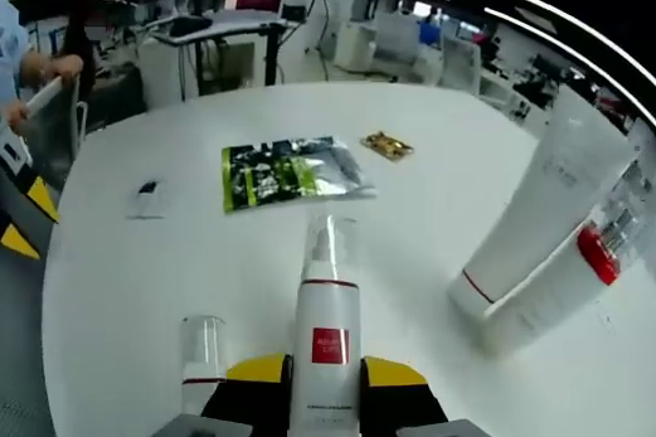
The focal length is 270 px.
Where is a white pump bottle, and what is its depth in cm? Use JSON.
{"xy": [322, 348], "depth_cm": 10.0}
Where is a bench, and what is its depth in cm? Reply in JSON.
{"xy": [433, 222], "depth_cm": 27.0}
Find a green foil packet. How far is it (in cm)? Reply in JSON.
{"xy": [288, 171], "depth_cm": 28.1}
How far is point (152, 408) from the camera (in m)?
0.119
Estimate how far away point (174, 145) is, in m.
0.302
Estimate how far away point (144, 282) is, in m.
0.176
